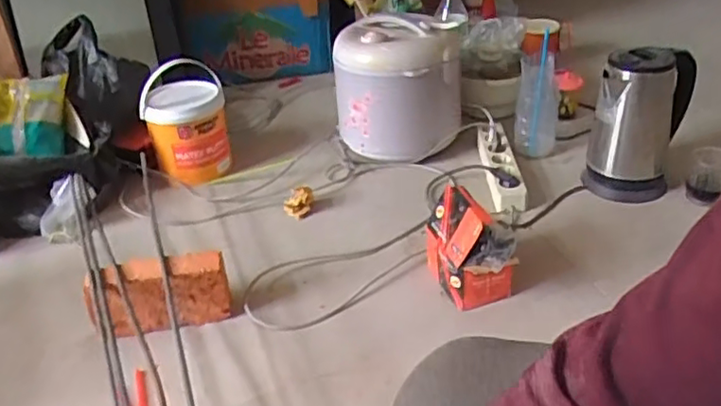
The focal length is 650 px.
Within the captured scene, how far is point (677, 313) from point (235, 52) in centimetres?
138.3

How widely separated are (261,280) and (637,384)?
763mm

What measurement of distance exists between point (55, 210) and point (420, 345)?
2.228 ft

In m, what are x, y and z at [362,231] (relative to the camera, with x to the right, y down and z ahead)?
(0.005, 0.052, 1.190)

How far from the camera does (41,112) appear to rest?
3.807 ft

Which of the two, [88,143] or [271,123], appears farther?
[271,123]

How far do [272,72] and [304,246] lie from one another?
622 millimetres

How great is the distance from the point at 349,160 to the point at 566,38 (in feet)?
2.87

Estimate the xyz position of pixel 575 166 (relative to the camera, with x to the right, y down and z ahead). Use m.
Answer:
(0.452, -0.078, 1.332)

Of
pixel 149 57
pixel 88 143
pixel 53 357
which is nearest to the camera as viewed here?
pixel 53 357

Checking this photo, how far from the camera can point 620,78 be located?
1.10 m

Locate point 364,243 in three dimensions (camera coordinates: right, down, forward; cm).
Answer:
(0.9, 7.4, 118.1)

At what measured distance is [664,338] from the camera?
0.942ft

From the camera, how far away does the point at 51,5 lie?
1.47 metres

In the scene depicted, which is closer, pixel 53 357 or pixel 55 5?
pixel 53 357

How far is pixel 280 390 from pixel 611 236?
61.0 cm

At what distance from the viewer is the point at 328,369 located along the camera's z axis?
87.4 cm

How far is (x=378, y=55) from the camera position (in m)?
1.17

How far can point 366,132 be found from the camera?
1.24m

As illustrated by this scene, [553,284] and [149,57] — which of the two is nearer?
[553,284]

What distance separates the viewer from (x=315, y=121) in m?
1.46

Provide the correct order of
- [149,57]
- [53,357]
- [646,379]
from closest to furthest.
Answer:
[646,379] < [53,357] < [149,57]

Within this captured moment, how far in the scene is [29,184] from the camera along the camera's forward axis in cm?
111.9
